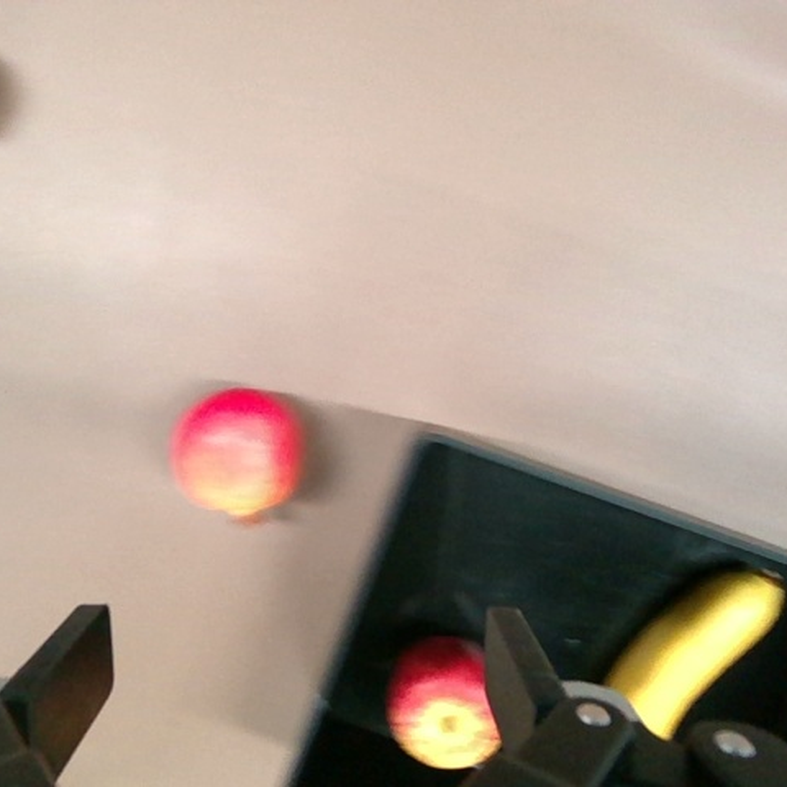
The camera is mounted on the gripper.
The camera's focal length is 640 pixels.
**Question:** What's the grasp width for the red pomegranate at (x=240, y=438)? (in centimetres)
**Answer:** 8.0 centimeters.

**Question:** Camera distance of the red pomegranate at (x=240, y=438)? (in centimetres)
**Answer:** 36.8 centimeters.

